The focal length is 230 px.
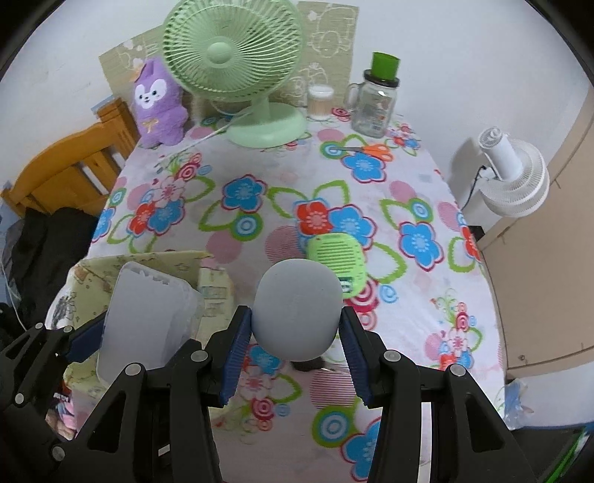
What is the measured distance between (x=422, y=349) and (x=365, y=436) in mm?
131

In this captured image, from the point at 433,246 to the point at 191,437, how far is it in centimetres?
36.6

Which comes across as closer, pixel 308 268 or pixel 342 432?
pixel 308 268

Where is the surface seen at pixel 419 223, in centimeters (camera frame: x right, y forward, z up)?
(20.1, 32.8, 4.9)

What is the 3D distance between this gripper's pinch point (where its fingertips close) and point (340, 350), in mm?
151

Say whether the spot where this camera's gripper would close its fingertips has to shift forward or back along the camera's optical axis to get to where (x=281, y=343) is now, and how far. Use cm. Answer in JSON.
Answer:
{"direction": "back", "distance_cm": 2.0}

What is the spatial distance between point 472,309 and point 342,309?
290 millimetres

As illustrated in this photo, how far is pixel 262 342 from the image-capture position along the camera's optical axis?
11.2cm

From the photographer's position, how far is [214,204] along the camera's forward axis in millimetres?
344

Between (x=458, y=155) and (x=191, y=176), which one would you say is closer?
(x=191, y=176)

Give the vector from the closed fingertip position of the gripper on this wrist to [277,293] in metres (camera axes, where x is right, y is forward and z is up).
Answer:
(-0.010, -0.013, 0.016)

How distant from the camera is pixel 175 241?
31.6 cm

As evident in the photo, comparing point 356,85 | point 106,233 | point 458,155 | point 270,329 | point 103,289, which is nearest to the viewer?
point 270,329

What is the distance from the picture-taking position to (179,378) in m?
0.06

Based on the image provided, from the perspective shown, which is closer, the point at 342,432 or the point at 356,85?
the point at 342,432

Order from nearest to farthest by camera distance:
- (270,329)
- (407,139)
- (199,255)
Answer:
(270,329) < (199,255) < (407,139)

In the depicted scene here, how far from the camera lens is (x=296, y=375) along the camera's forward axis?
0.773ft

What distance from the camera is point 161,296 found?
0.11 m

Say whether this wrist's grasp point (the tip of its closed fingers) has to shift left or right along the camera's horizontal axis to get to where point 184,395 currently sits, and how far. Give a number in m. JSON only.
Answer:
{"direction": "left", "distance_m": 0.036}

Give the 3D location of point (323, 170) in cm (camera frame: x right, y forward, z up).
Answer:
(5.0, 37.7, 14.6)

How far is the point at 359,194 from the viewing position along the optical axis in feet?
1.16

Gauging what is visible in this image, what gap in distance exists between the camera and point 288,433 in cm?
20.3

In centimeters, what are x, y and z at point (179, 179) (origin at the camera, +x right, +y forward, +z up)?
(-21.7, 37.6, 14.0)

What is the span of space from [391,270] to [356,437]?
0.731 feet

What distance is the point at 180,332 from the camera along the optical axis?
105mm

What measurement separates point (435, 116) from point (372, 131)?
0.30m

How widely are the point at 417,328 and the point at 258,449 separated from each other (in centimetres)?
24.9
